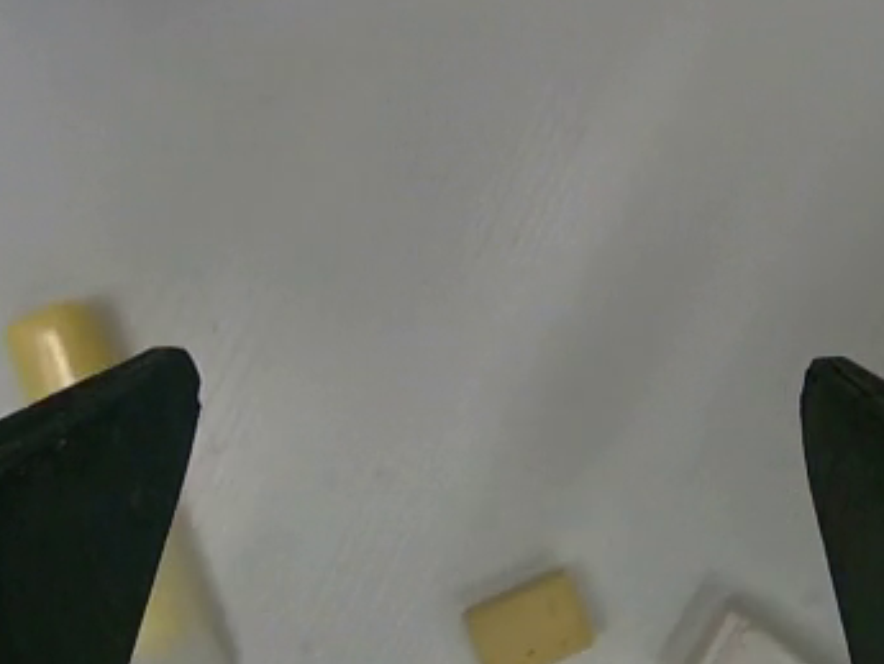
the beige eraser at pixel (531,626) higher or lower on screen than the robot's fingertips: lower
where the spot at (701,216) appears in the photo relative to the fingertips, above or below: above
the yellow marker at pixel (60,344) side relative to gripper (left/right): left
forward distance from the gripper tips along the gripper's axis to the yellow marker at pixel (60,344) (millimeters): 76
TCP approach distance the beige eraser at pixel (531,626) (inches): 0.7
